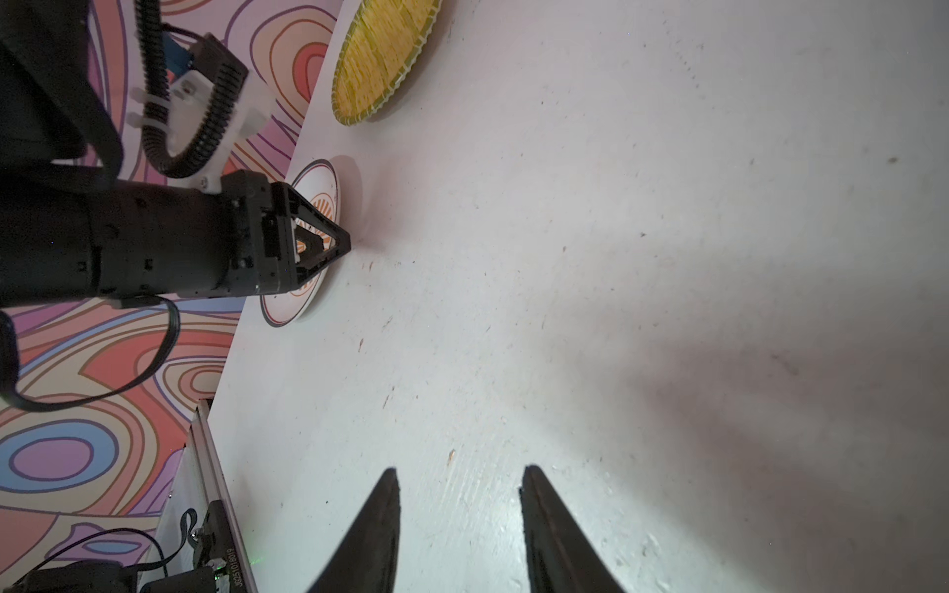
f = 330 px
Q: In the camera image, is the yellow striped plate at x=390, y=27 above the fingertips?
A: yes
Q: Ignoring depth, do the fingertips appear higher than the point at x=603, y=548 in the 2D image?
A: yes
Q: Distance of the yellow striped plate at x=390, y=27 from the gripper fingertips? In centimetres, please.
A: 40.5
